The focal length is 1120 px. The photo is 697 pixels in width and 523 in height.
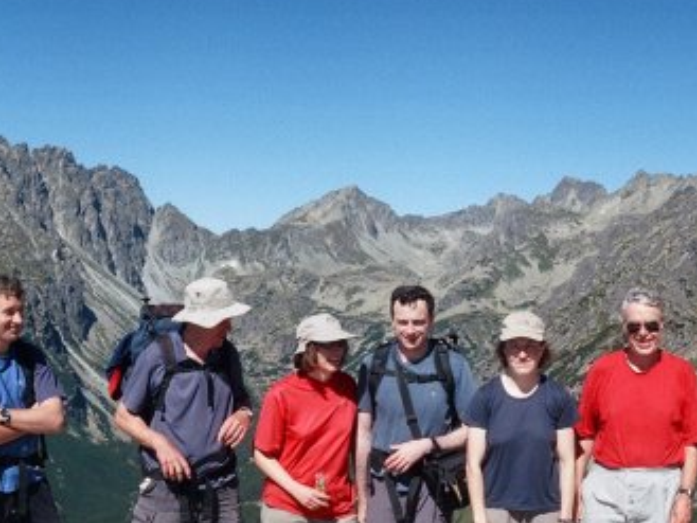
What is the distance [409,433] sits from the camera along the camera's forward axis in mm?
9702

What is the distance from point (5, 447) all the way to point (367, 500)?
10.5 feet

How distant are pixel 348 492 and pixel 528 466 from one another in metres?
1.51

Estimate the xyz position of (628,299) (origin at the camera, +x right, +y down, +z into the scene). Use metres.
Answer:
(2.38, 0.35, 10.32)

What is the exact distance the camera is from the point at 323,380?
383 inches

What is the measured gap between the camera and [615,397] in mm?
9805

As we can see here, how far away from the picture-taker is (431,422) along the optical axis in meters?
9.71

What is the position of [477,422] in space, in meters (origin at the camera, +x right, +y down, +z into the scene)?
(1.05, 1.36, 9.68)

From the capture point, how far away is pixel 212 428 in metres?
9.50

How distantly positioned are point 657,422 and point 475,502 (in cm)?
162

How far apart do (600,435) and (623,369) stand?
62 cm

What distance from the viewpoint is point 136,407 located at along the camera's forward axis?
373 inches

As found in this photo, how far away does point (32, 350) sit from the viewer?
30.5 ft

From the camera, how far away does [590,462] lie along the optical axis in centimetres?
1010

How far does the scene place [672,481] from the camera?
9.74 metres

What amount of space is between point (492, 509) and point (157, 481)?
285cm

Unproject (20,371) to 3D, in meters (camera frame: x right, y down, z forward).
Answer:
(-2.78, 0.93, 9.14)

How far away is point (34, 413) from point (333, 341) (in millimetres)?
2546
